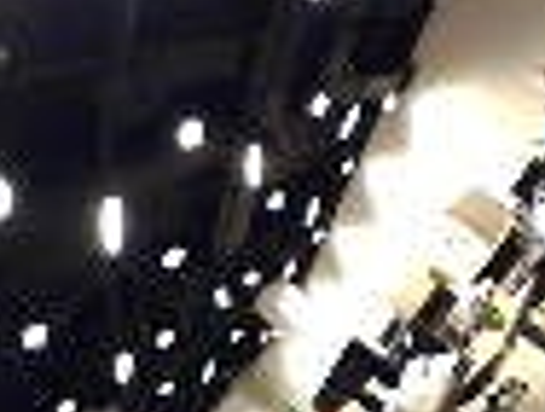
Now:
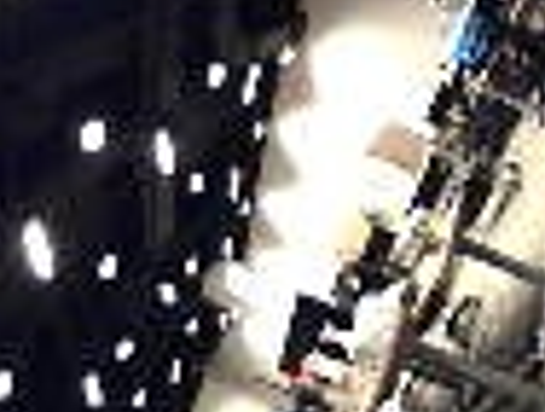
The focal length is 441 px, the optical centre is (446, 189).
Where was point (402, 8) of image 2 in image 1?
[510, 80]
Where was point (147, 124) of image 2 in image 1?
[244, 135]
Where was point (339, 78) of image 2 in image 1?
[435, 133]
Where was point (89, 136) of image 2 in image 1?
[187, 133]
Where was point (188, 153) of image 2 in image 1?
[276, 171]
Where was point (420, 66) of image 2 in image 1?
[516, 139]
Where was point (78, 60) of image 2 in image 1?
[191, 59]
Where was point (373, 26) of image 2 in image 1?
[479, 90]
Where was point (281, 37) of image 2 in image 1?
[387, 84]
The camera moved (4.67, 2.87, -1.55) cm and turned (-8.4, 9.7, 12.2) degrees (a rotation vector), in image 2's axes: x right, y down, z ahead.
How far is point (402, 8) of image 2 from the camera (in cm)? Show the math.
Match in image 1: (510, 80)
Lens distortion: too large to triangulate
Depth ≈ 574.0 cm
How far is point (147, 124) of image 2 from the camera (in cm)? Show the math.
Match in image 1: (244, 135)
Lens distortion: too large to triangulate
Depth ≈ 428.8 cm
